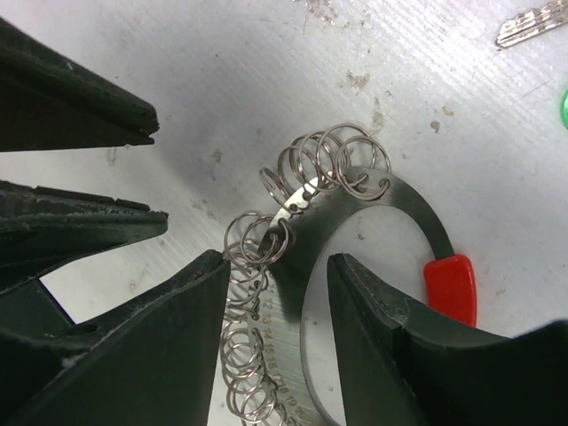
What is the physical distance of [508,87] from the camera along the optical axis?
125 mm

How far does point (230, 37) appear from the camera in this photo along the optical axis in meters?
0.16

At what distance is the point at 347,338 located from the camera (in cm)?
10.0

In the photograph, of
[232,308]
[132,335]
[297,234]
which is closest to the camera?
[132,335]

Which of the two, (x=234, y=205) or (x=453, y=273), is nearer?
(x=453, y=273)

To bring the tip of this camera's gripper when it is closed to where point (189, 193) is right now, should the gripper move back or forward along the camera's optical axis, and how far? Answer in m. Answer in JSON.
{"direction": "forward", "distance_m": 0.033}

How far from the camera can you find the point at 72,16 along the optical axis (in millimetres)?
186

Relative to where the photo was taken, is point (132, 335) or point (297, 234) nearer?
point (132, 335)

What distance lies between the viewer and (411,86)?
136mm

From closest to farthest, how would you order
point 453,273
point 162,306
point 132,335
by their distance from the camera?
1. point 132,335
2. point 162,306
3. point 453,273

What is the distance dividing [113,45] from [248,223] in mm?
106

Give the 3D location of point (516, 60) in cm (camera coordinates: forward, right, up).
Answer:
(12.3, 7.5, 4.9)

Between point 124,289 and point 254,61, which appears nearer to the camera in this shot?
point 254,61

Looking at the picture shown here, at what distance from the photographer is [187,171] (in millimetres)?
180

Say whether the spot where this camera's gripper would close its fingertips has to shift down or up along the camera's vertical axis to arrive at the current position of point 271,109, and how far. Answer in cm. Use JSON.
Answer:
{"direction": "up", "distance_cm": 6.0}

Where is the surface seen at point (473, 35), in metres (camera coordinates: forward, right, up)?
(0.126, 0.062, 0.058)

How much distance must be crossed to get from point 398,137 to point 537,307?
0.08 metres

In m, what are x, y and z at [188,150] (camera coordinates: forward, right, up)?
(0.177, -0.044, 0.029)

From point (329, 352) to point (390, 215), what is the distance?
70 mm

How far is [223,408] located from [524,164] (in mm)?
183

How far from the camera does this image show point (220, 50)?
16.1cm

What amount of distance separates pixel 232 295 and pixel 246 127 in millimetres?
80

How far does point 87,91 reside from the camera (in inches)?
4.04

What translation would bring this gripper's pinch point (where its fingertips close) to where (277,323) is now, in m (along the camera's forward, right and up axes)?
(0.030, 0.000, -0.033)

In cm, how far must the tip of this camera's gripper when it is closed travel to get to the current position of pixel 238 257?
3.6

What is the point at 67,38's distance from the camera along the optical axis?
0.19 metres

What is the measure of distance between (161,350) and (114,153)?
150 mm
